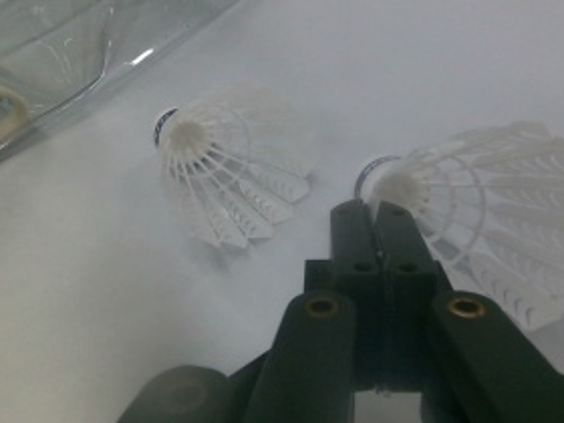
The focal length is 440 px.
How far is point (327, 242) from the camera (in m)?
0.172
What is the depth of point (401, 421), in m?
0.132
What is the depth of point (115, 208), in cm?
20.9
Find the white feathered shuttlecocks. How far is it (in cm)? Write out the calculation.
Position in the image: (230, 166)
Endpoints: (170, 193), (305, 139)
Size in pixels = √((305 − 170)² + (193 − 139)²) = 145 px
True size ≈ 6.7 cm
Distance = focal length × true size / size in pixels = 440 × 6.7 / 145 = 20.3 cm
